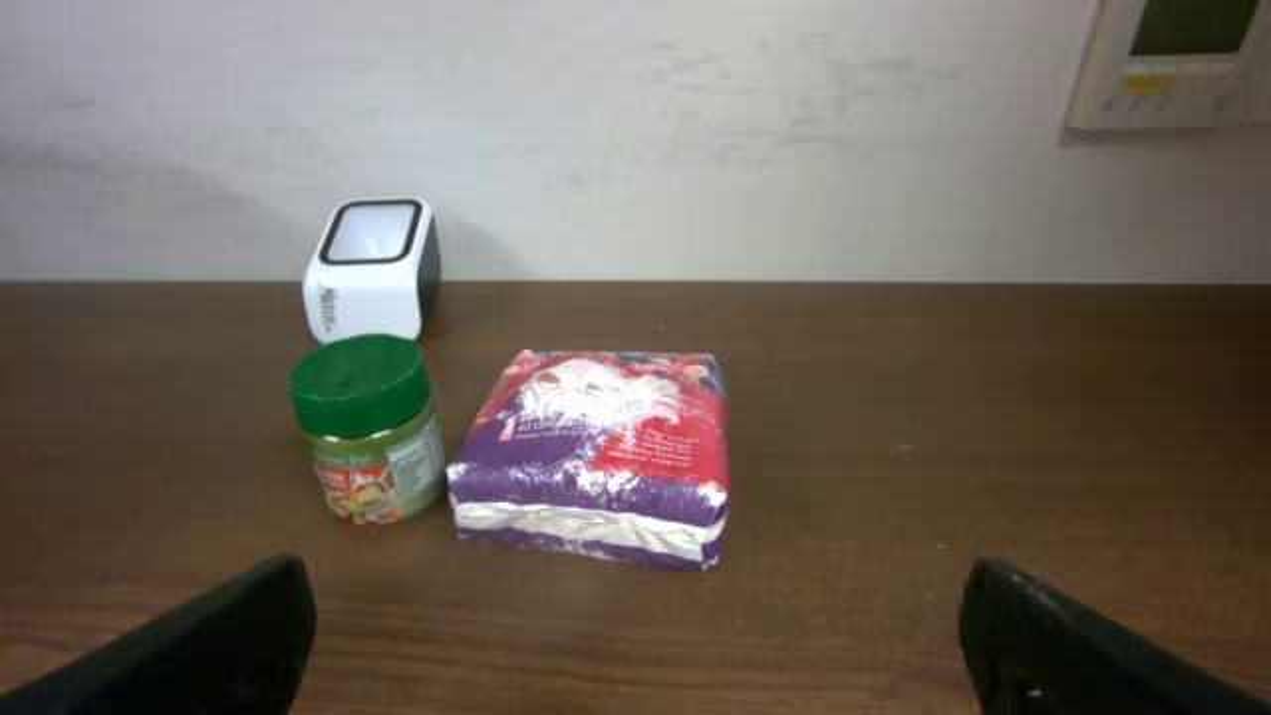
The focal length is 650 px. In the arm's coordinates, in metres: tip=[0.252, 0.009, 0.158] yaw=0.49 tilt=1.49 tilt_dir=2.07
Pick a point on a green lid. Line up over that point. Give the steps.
Green lid: at (360, 380)
Spot straight below the gripper: below the image
Error right in the image ≈ -0.134 m
Error up in the image ≈ 0.199 m
Image right, in the arm's axes = (cos(yaw), sin(yaw)) = (cos(0.49), sin(0.49)) = (0.882, 0.471)
Image up, in the arm's axes = (-sin(yaw), cos(yaw)) = (-0.471, 0.882)
Move = error right · image right + error up · image up = -0.134 · (0.882, 0.471) + 0.199 · (-0.471, 0.882) = (-0.212, 0.112) m
Goal = tip + move = (0.252, 0.009) + (-0.212, 0.112) = (0.040, 0.121) m
Distance to move = √((-0.212)² + 0.112²) = 0.240 m
Lined up already (within 0.02 m)? 0.240 ≥ 0.02, so no
